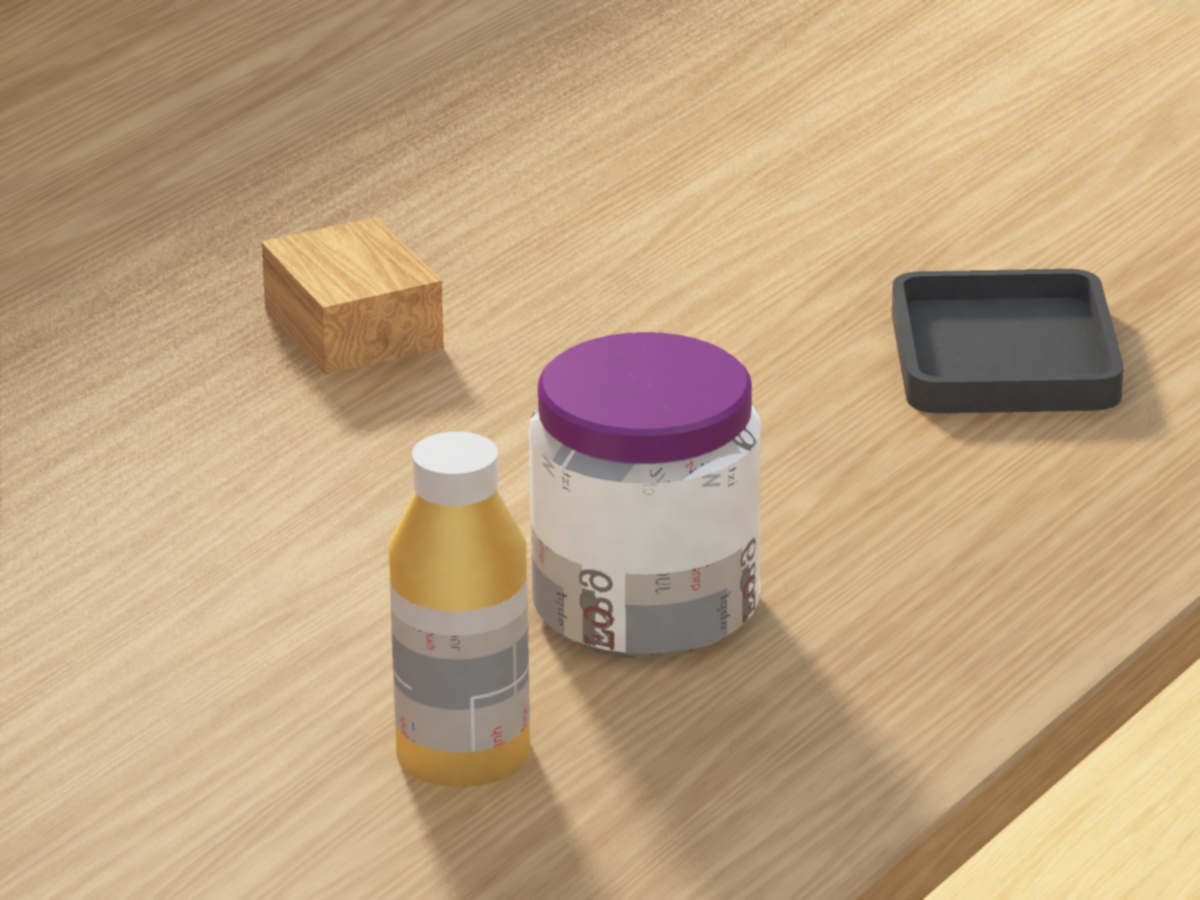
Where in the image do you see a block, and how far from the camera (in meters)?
(352, 295), 1.851 meters

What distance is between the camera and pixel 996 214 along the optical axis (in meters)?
1.99

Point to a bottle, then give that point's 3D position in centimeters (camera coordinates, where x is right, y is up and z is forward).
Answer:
(459, 619), at (-5.0, -6.0, 154.8)

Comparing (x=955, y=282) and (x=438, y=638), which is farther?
(x=955, y=282)

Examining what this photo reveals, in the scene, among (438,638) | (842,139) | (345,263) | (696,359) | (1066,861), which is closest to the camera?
(438,638)

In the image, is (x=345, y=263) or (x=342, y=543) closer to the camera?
(x=342, y=543)

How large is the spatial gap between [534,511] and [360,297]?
0.737 ft

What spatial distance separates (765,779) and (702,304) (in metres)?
0.37

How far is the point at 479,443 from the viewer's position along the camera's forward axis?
5.082 feet

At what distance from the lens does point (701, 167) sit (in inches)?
79.96

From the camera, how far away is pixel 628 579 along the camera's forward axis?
5.364ft

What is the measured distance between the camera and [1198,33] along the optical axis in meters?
2.16

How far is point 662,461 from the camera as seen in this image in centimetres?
161.4

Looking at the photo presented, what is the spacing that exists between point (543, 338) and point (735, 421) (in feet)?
0.89

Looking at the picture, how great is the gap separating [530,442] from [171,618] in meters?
0.16

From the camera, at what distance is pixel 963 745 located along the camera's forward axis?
1.60 m

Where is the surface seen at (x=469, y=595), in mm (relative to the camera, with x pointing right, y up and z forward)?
(-46, -51, 1544)

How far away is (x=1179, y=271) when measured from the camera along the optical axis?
193.5cm

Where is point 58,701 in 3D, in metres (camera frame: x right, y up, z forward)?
(-0.202, -0.094, 1.635)
